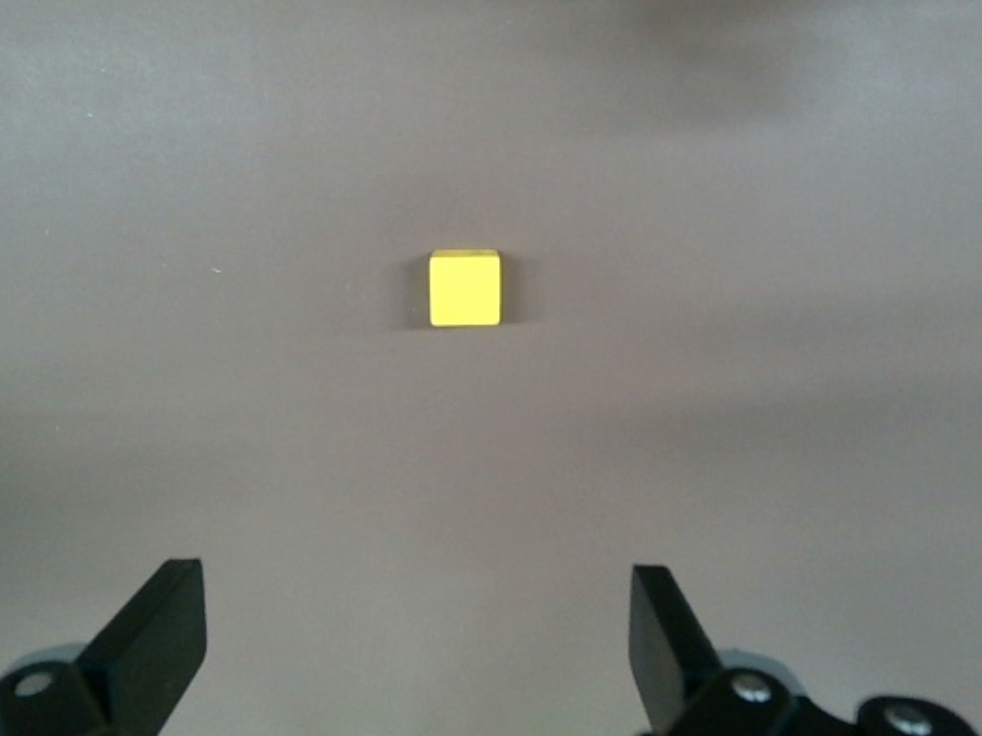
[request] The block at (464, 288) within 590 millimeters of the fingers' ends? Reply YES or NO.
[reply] YES.
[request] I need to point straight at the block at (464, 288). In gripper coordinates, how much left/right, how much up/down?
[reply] Right 9 millimeters / up 40 millimeters.
